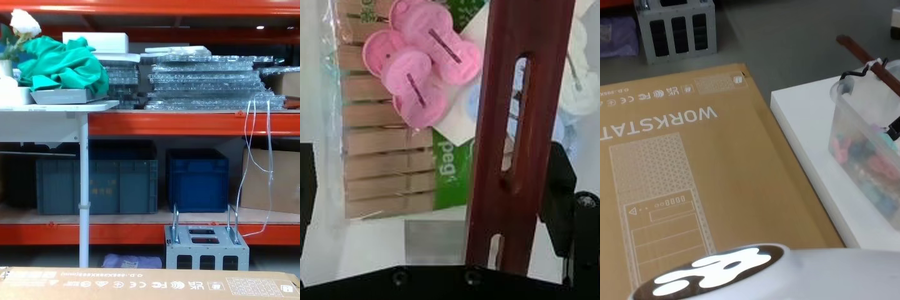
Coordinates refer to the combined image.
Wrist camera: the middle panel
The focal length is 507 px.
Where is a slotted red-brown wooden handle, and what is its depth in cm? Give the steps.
Pixel: (528, 29)
Edges: (488, 23), (567, 36)
Size in pixels = √((567 - 488)² + (36 - 23)²) = 80 px
Real size ≈ 1.9 cm
Distance = focal length · real size / size in pixels = 507 · 1.9 / 80 = 12.0 cm
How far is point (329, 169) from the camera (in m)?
0.313
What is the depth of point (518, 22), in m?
0.118
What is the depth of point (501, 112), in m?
0.127
